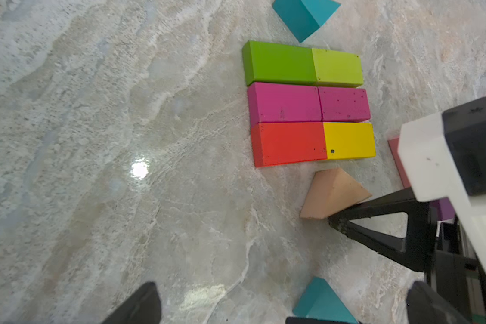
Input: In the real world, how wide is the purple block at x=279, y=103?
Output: approximately 1.1 inches
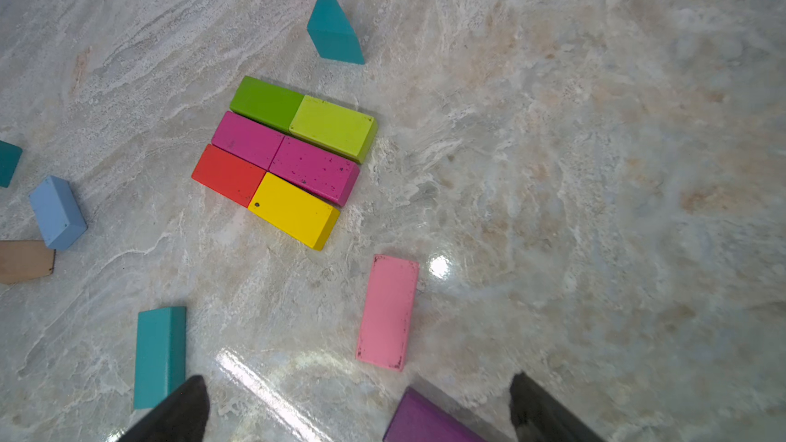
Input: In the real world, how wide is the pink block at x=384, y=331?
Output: approximately 1.1 inches
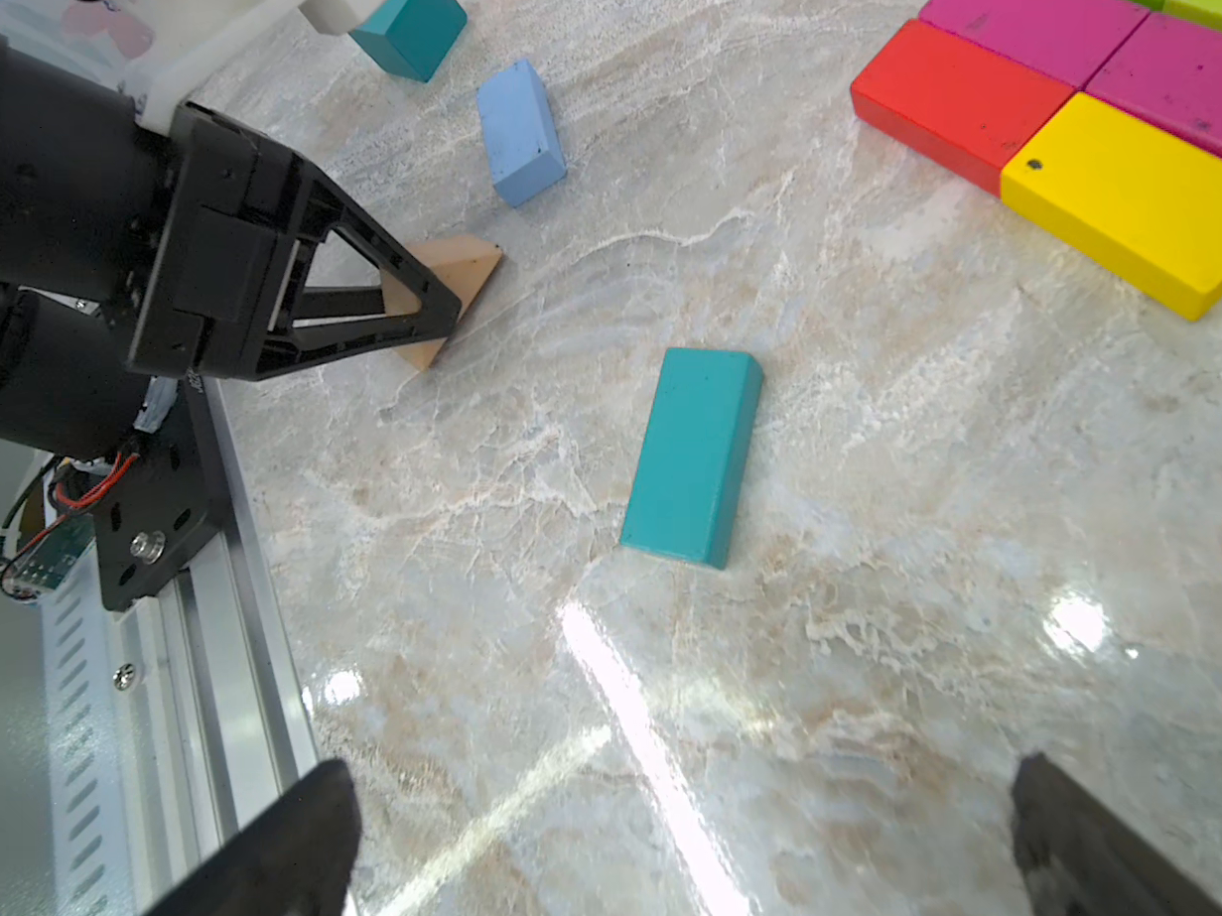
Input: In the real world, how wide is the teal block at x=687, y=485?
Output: approximately 1.3 inches
